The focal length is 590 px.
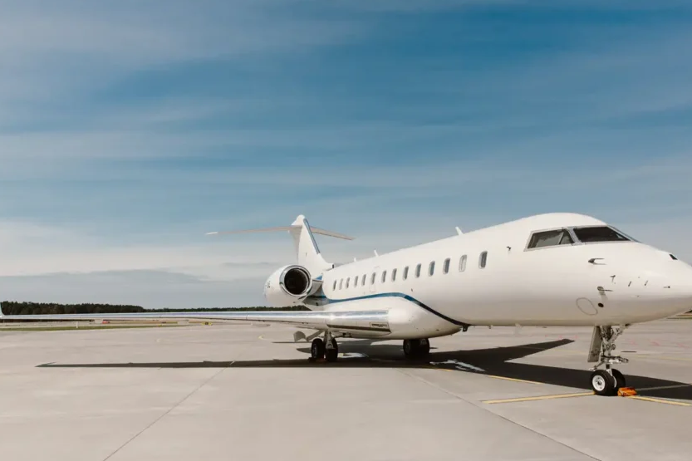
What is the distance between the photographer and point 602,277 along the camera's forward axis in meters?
8.85

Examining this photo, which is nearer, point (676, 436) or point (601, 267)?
point (676, 436)

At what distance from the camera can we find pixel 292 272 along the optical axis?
68.8ft

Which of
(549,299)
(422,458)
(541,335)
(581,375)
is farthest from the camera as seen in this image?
(541,335)

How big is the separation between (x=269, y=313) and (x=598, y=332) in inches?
336

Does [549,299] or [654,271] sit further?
[549,299]

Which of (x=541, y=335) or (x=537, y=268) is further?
(x=541, y=335)

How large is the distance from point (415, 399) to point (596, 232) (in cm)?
403

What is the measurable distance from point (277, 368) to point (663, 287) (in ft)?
29.7

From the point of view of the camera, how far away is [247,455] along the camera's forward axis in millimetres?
5614

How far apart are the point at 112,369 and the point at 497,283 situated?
9.49 metres

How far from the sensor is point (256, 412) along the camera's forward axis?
26.2 ft

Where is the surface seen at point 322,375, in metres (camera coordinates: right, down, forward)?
(-0.49, 3.11, 12.55)

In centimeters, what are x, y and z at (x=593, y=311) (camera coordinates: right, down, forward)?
(387, 127, 905)

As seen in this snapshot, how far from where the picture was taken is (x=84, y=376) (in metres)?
12.9

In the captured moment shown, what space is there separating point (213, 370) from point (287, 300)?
7661 mm

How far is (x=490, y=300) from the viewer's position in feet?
36.9

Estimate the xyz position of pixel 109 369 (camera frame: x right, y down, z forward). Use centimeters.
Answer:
(-576, 338, 1444)

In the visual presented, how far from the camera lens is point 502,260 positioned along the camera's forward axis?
36.0 ft

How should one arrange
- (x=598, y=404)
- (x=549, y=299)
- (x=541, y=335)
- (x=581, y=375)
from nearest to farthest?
(x=598, y=404) < (x=549, y=299) < (x=581, y=375) < (x=541, y=335)

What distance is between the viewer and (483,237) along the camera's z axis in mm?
12174

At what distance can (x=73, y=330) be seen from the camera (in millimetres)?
46173

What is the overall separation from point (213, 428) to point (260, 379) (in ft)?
16.6
